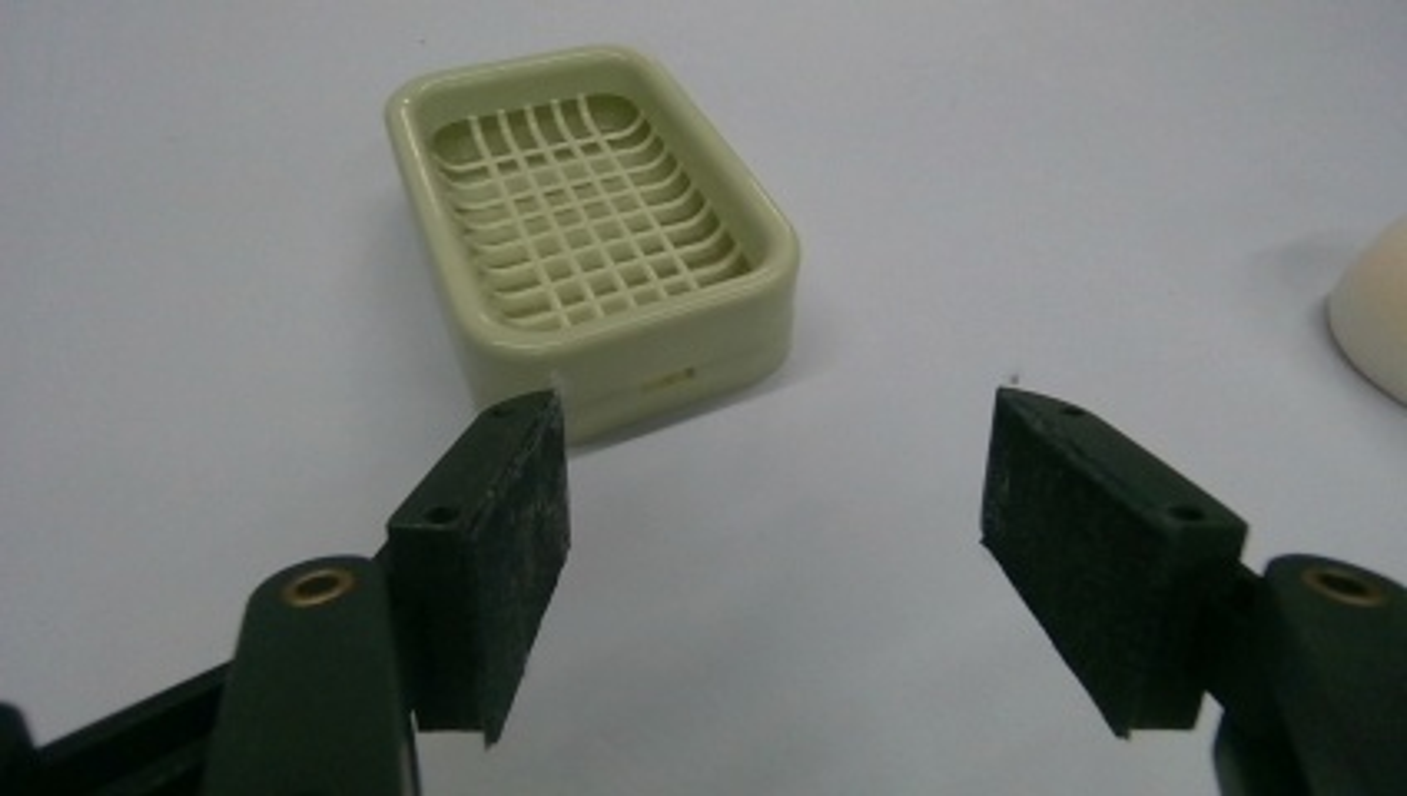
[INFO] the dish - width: 8.4cm
